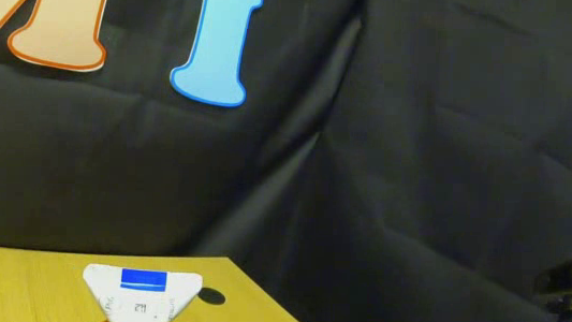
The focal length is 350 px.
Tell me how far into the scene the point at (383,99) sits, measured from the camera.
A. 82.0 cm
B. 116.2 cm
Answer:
A
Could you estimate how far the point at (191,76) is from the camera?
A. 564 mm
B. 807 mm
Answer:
A
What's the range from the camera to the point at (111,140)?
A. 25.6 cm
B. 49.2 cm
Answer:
B
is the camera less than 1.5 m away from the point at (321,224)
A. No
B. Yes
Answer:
B
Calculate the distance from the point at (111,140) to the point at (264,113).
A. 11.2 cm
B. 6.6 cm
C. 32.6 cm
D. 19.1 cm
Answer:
C
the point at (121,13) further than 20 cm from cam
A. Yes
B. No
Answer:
A
